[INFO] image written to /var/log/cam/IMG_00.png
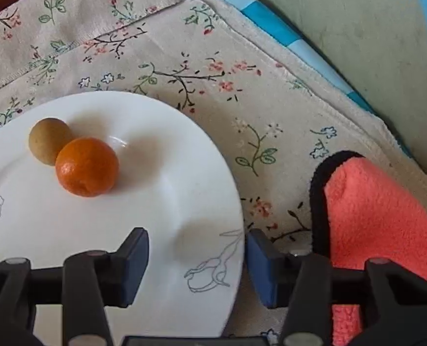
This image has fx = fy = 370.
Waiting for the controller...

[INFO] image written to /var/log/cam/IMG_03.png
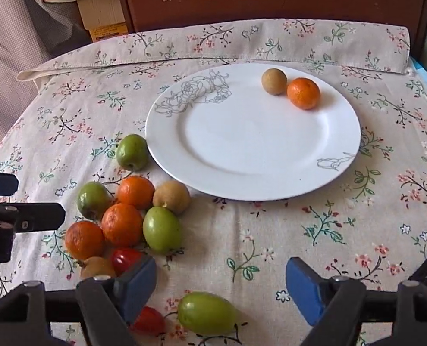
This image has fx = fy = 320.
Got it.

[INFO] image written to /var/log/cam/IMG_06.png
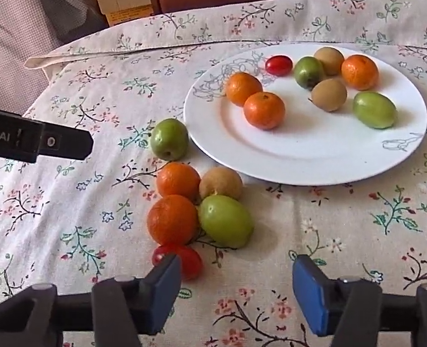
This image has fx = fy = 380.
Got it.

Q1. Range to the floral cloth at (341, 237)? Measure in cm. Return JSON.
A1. {"estimate_cm": 21.7}

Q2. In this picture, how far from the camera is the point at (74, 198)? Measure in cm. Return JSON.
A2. {"estimate_cm": 28.5}

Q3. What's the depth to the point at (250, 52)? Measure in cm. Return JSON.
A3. {"estimate_cm": 37.1}

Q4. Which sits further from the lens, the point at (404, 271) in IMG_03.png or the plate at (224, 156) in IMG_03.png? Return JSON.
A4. {"estimate": "plate at (224, 156) in IMG_03.png"}

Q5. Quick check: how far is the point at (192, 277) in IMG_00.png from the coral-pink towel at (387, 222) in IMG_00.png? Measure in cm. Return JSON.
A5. {"estimate_cm": 8.8}

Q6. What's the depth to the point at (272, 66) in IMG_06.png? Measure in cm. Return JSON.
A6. {"estimate_cm": 34.0}

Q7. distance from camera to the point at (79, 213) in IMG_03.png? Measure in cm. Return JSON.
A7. {"estimate_cm": 26.0}

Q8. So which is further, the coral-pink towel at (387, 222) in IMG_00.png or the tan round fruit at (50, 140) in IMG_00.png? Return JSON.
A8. {"estimate": "tan round fruit"}

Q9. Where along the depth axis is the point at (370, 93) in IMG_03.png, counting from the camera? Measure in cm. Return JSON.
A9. {"estimate_cm": 34.1}

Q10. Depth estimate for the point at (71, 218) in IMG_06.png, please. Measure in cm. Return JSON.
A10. {"estimate_cm": 27.0}

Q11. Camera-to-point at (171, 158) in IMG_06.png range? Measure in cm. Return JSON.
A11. {"estimate_cm": 28.7}

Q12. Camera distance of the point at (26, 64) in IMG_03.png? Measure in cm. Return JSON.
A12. {"estimate_cm": 53.5}

